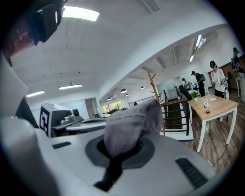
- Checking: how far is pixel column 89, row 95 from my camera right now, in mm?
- The depth is 3989mm.
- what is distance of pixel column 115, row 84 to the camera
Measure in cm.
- Roughly 251.4cm from the viewpoint.
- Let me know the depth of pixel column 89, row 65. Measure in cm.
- Approximately 276.0cm.
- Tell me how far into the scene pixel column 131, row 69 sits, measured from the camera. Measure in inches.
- It's about 65.2in away.
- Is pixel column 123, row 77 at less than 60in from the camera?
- Nope.
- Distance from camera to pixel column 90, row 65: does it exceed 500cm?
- Nope.
